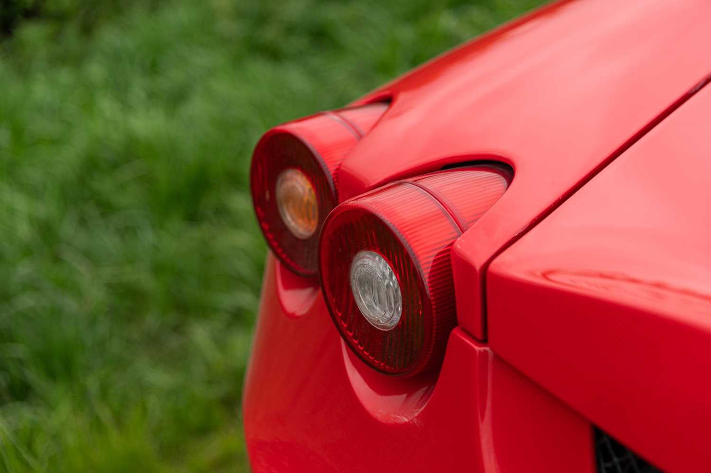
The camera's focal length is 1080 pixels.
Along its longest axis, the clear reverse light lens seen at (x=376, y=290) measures 6.4 cm.
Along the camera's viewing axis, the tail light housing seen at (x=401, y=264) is 79.6 cm out.
